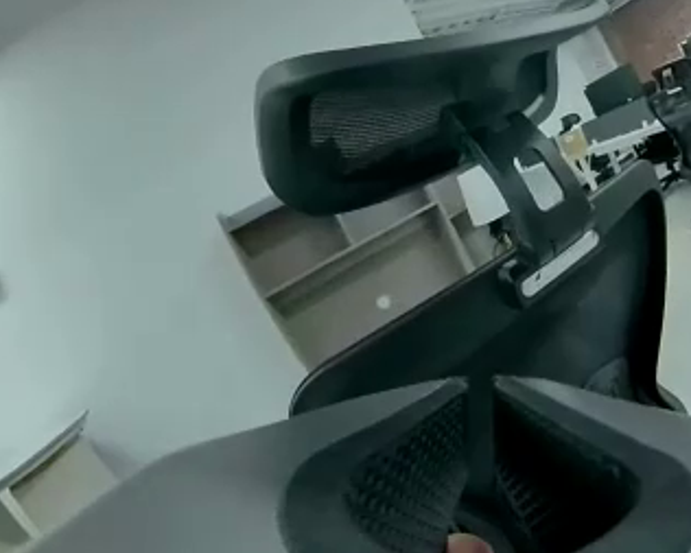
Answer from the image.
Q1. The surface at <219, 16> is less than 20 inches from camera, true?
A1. nope

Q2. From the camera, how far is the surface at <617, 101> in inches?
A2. 72.7 inches

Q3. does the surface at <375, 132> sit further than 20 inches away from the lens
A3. nope

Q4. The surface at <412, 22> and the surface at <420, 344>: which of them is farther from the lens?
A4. the surface at <412, 22>

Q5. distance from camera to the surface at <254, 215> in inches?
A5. 40.1 inches

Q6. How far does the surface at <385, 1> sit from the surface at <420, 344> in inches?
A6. 55.1 inches

